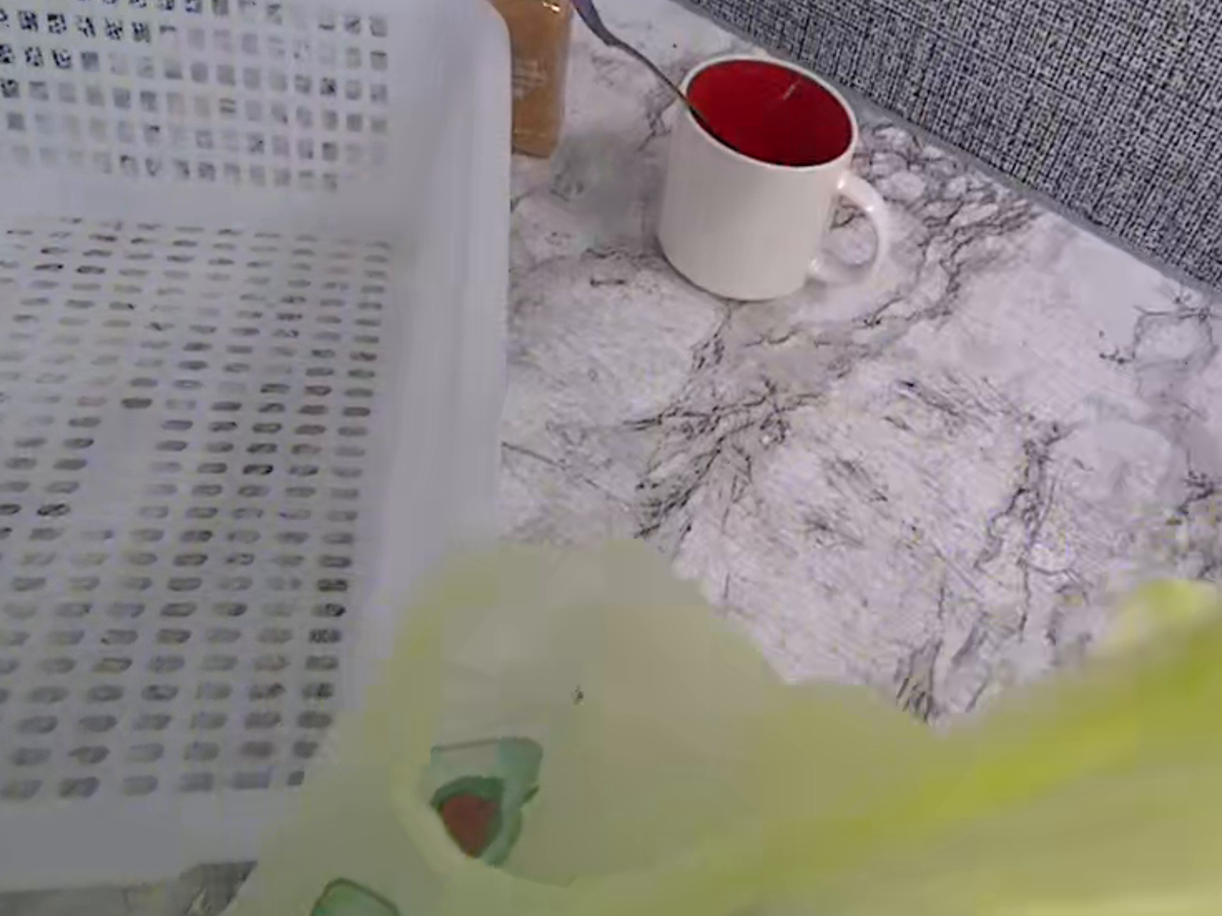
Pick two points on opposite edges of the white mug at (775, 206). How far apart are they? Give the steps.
Real size: about 10.5 cm
Edge pixels: (766, 298), (789, 65)
Apparent size = sqrt((789 - 766)^2 + (298 - 65)^2) = 234 px
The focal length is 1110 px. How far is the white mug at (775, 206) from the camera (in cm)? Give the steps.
Distance = focal length * real size / apparent size = 1110 * 10.5 / 234 = 49.8 cm
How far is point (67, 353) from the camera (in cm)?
42.1
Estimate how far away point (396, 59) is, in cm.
46.4
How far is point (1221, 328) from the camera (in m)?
0.604
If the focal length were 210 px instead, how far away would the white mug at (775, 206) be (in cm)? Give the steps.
Distance = focal length * real size / apparent size = 210 * 10.5 / 234 = 9.4 cm
